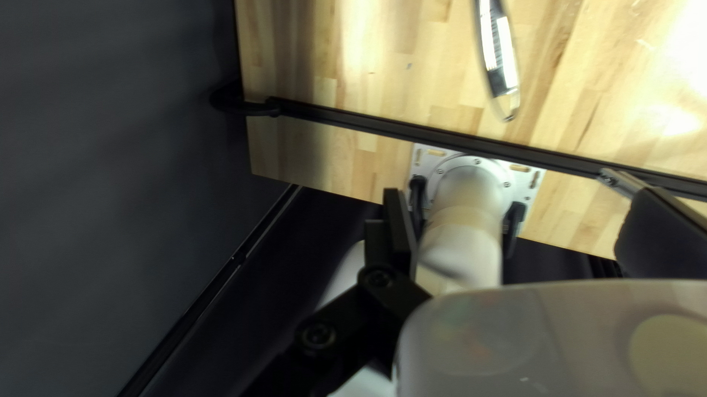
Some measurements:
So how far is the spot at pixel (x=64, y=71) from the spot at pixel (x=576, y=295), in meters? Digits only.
0.519
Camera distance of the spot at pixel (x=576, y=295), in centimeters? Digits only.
7.5
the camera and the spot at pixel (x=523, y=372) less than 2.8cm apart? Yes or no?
No.
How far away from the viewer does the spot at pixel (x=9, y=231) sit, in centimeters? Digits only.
40.3
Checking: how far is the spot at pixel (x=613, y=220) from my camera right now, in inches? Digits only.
21.8
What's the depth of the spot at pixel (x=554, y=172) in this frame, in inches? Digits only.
21.3
